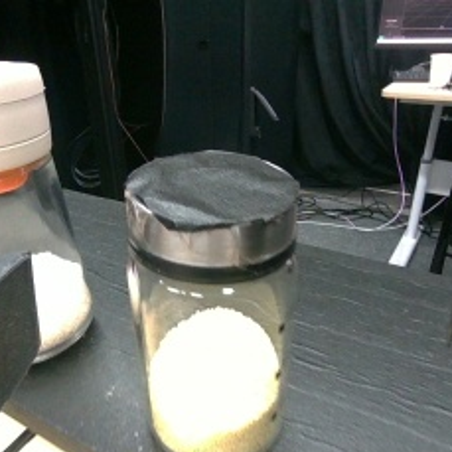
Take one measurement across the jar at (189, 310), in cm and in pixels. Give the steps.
Real size ≈ 5.2 cm
Edge pixels: (133, 310), (291, 310)
Size in pixels = 291 - 133 = 158 px
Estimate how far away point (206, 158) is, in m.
0.152
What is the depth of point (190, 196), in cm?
12.4
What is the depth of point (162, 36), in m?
1.576
